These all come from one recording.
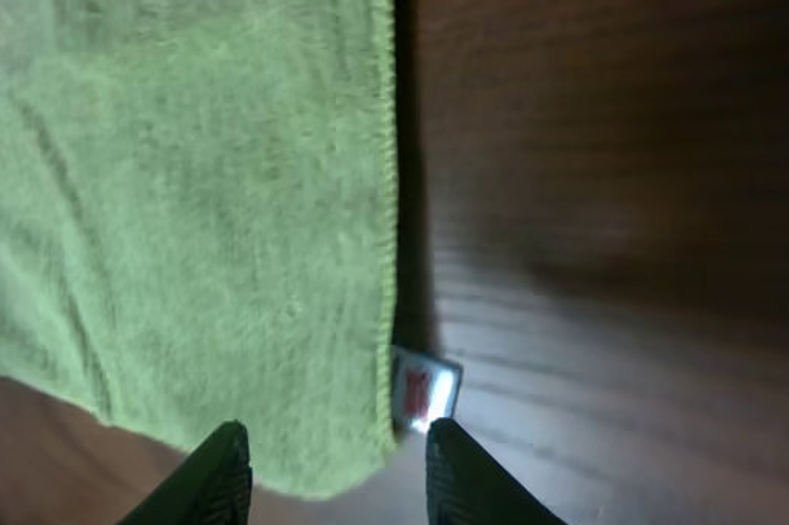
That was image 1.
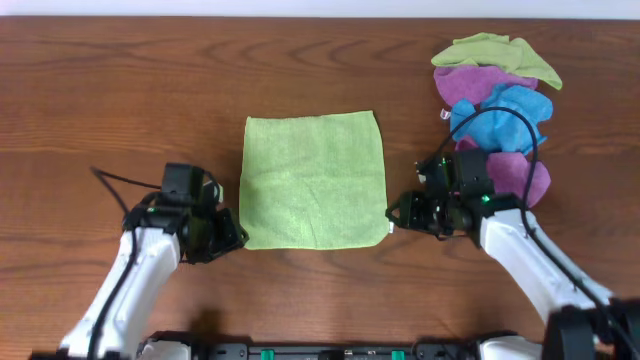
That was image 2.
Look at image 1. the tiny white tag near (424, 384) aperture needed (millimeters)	18
